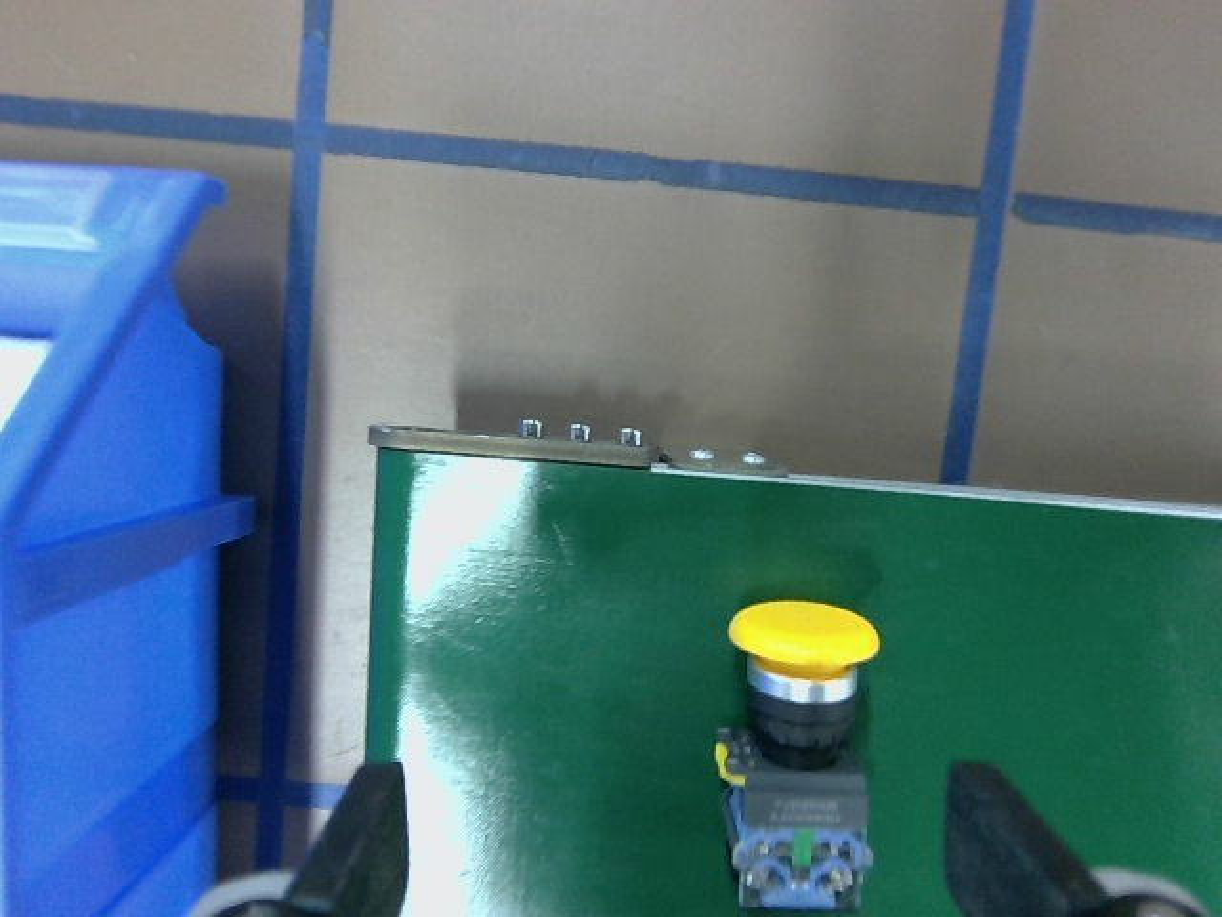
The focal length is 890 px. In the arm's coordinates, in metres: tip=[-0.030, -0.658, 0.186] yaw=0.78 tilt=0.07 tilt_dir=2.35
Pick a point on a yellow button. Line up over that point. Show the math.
Yellow button: pixel (816, 640)
Going straight down, the gripper lands at: (661, 644)
Offset right in the image ≈ 0.043 m
Offset up in the image ≈ 0.002 m
Image right, in the arm's axes = (cos(yaw), sin(yaw)) = (cos(0.78), sin(0.78)) = (0.711, 0.703)
Image up, in the arm's axes = (-sin(yaw), cos(yaw)) = (-0.703, 0.711)
Move = offset right × image right + offset up × image up = 0.043 × (0.711, 0.703) + 0.002 × (-0.703, 0.711) = (0.029, 0.032) m
Goal = tip + move = (-0.030, -0.658) + (0.029, 0.032) = (-0.001, -0.626) m
Distance to move = √(0.029² + 0.032²) = 0.043 m
Lined up to begin with (within 0.02 m)? 0.043 ≥ 0.02, so no
